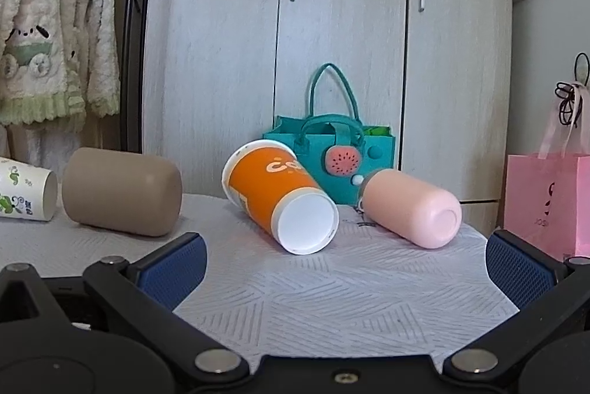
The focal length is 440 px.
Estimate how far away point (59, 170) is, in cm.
98.0
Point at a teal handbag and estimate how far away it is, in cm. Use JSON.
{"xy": [337, 150], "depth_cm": 92.9}
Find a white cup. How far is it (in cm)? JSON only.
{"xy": [7, 187], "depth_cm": 32.6}
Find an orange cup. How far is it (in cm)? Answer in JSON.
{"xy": [266, 182], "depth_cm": 39.3}
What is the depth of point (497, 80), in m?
1.238
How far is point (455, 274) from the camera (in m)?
0.345
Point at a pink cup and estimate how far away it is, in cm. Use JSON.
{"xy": [412, 208], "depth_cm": 39.7}
